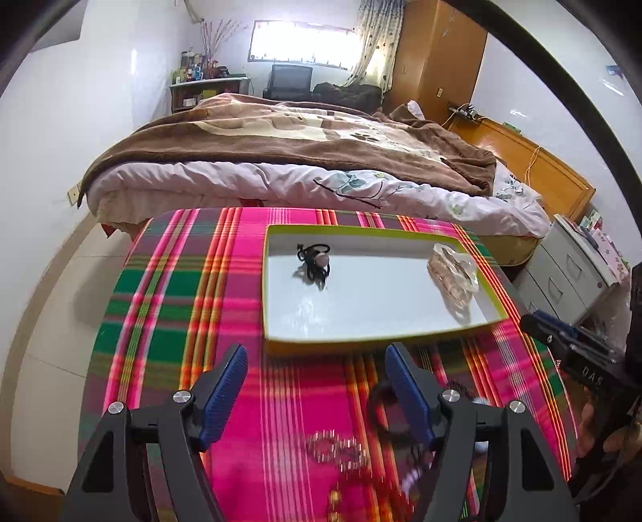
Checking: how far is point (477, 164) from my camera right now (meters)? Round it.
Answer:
I'd say 1.01 m.
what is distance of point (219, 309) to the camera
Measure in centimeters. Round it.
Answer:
It's about 23 cm away.
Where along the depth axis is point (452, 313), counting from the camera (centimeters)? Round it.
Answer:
The depth is 27 cm.
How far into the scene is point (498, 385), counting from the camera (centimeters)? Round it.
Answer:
The depth is 21 cm.
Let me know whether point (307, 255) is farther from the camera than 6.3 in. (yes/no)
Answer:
yes
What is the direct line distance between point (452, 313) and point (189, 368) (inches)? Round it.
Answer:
Straight line: 11 in.
